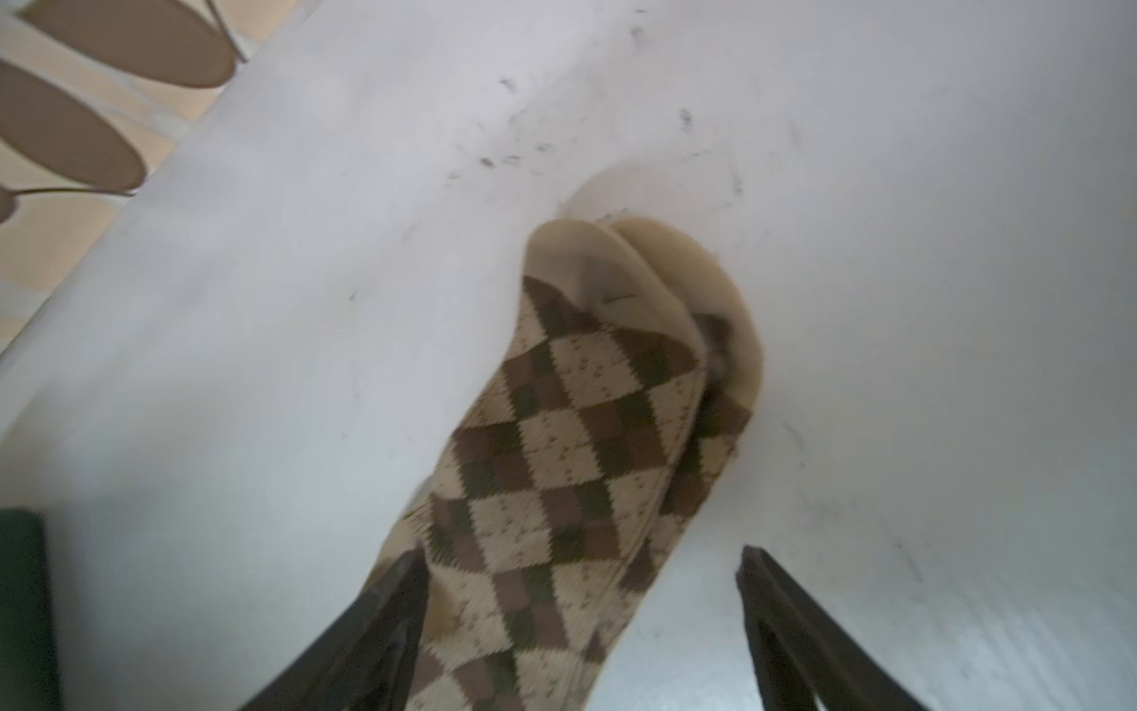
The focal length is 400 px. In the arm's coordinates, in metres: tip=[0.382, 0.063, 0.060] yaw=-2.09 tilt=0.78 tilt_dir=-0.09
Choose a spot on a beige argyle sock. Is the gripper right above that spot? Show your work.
Beige argyle sock: pixel (590, 445)
Going straight down, the gripper lands at: (620, 538)
Error right in the picture ≈ -0.010 m
Error up in the picture ≈ 0.028 m
Picture right, in the arm's axes = (cos(yaw), sin(yaw)) = (cos(-2.09), sin(-2.09)) = (-0.496, -0.868)
Picture up, in the arm's axes = (-sin(yaw), cos(yaw)) = (0.868, -0.496)
Move = error right × picture right + error up × picture up = -0.010 × (-0.496, -0.868) + 0.028 × (0.868, -0.496) = (0.029, -0.005) m
New position = tip + move = (0.382, 0.063) + (0.029, -0.005) = (0.411, 0.058) m
Distance to move = √(0.029² + (-0.005)²) = 0.029 m
Lined up (within 0.02 m)? 0.029 ≥ 0.02, so no
